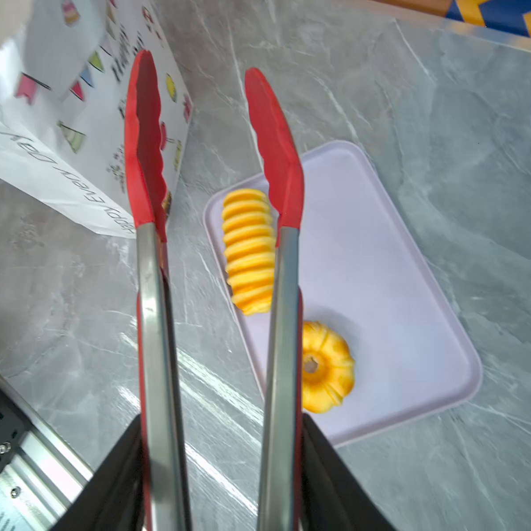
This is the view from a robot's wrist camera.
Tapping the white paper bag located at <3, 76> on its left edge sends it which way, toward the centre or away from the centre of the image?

Toward the centre.

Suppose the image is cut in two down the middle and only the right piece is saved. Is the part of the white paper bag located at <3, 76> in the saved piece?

No.

